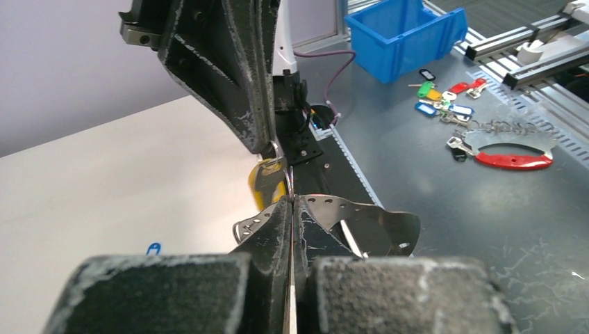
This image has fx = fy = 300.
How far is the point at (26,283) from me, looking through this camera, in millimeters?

About 519 millimeters

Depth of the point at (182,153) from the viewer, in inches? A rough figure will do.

About 26 inches

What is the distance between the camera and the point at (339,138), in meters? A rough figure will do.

About 0.61 meters

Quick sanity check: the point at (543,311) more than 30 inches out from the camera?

No

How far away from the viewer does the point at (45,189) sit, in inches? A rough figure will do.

About 26 inches

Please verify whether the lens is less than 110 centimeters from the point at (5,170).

Yes

